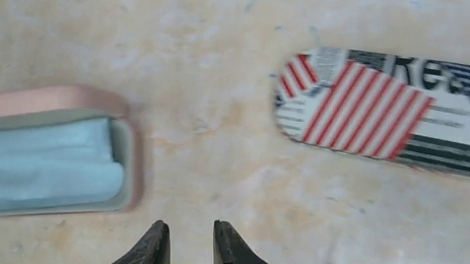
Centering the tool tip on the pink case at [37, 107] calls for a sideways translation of 90 mm left.
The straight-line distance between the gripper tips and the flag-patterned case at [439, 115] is 158 mm.
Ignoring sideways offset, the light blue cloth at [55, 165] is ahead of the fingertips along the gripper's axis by 120 mm.
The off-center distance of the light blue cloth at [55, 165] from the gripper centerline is 108 mm left.
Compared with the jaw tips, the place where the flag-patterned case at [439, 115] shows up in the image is higher.
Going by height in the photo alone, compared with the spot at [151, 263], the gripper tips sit higher.
